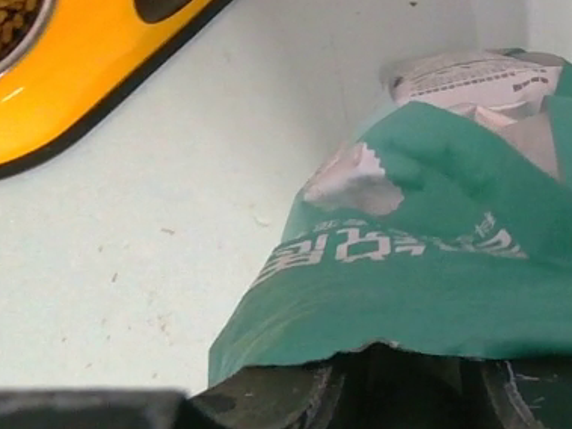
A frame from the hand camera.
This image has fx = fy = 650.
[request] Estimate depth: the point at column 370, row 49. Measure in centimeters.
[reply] 41.3cm
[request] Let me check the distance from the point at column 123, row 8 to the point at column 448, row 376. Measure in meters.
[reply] 0.285m
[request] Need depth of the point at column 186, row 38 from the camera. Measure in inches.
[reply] 15.1in
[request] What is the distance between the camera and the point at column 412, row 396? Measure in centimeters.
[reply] 10.4cm
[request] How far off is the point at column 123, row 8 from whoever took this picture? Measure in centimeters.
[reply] 33.8cm
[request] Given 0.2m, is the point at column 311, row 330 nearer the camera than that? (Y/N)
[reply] Y
